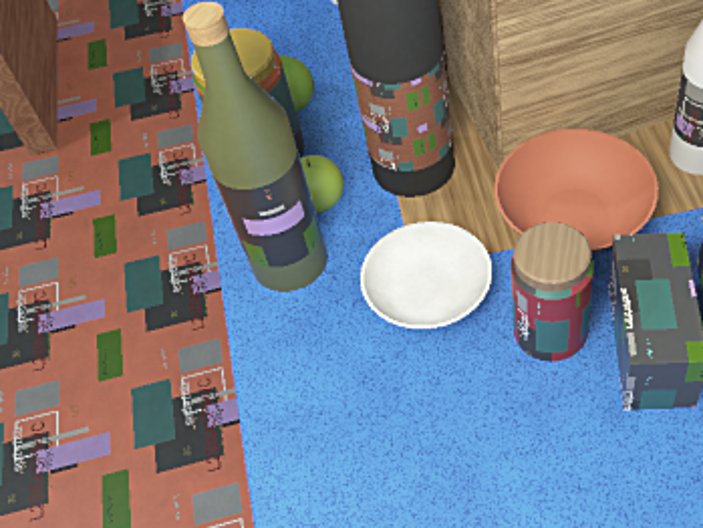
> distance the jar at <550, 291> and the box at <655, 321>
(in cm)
~9.2 centimetres
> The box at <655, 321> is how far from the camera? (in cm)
~73.6 centimetres
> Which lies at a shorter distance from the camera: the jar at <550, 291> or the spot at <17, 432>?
the jar at <550, 291>
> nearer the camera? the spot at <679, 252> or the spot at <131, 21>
the spot at <679, 252>
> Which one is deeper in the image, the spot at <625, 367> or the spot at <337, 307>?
the spot at <337, 307>
